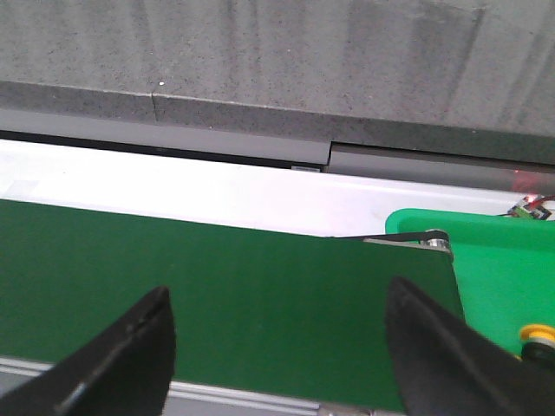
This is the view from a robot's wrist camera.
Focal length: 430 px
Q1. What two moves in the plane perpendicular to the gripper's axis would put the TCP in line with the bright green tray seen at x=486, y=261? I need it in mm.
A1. right 223, down 157

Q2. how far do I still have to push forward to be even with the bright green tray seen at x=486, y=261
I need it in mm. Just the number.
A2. 317

